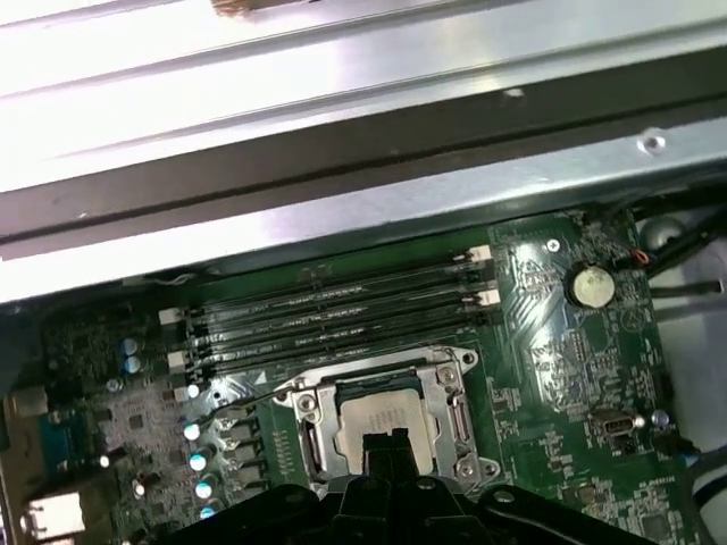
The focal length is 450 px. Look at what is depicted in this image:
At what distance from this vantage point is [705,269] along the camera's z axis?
0.784ft

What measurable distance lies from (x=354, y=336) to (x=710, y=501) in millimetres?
204

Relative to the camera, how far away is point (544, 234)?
0.735 ft

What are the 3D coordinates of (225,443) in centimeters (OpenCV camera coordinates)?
(-6.7, 8.2, 22.1)

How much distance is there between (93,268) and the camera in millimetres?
76

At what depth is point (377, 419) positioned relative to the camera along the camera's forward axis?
0.215 meters

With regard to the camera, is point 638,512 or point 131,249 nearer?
point 131,249

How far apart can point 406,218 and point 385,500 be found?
66 mm

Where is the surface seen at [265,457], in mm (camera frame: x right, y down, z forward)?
(-48, 89, 223)

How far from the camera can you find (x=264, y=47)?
0.250 m

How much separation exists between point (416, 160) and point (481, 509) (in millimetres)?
82

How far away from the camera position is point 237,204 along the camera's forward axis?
0.247 ft

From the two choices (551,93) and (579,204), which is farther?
(579,204)

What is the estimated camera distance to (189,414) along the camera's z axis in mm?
224

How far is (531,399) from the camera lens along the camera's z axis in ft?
0.730

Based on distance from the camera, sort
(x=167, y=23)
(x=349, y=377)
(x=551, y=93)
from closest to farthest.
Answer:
(x=551, y=93) < (x=349, y=377) < (x=167, y=23)

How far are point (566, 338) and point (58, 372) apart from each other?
24.9 cm

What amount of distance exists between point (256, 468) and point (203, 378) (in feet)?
0.165

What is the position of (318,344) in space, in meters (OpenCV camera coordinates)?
(-0.021, 0.033, 0.222)

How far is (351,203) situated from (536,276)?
17.3 cm

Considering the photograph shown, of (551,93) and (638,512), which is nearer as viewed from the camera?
(551,93)

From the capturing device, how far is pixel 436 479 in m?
0.115

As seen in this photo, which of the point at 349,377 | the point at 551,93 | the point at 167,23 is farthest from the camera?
the point at 167,23
